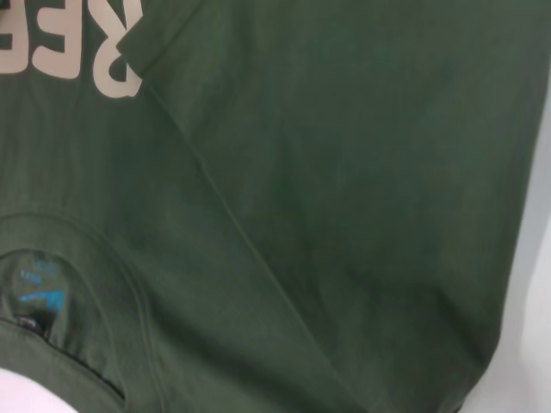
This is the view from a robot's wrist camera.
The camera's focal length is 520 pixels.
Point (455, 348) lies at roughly 20 cm from the camera.
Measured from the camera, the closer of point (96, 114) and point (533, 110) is point (533, 110).
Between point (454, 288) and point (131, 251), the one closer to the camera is point (454, 288).
